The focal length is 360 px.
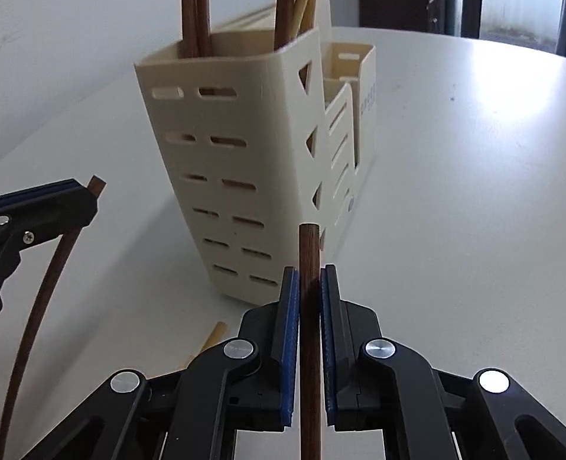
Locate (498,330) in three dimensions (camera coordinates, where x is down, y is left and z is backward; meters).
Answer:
(0.066, -0.132, -0.192)

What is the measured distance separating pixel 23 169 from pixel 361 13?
211.4cm

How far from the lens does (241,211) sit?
0.604ft

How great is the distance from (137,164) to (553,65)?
2.382ft

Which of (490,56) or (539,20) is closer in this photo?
(490,56)

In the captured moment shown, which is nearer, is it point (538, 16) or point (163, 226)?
point (163, 226)

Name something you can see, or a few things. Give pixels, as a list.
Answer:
- pale chopstick [210, 342]

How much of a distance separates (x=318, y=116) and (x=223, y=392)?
14.2 cm

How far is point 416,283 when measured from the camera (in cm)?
22.9

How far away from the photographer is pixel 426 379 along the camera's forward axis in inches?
2.69

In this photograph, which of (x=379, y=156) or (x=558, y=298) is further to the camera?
(x=379, y=156)

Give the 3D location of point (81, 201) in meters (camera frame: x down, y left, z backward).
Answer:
(-0.010, 0.084, -0.134)

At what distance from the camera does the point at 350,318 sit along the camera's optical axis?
92mm

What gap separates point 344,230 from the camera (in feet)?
0.897

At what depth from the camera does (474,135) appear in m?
0.346

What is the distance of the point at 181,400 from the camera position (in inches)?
2.62

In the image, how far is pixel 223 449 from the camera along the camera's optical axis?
6.1cm

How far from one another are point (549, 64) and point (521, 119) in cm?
30.5
